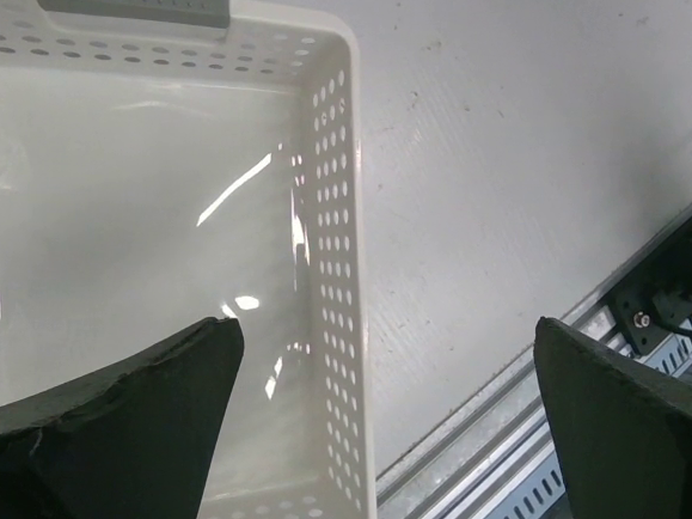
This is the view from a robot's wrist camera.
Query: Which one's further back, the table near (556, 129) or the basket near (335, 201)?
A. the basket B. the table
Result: B. the table
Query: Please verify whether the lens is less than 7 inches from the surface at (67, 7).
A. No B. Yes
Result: A. No
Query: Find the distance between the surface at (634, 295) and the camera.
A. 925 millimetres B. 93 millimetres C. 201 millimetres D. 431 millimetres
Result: D. 431 millimetres
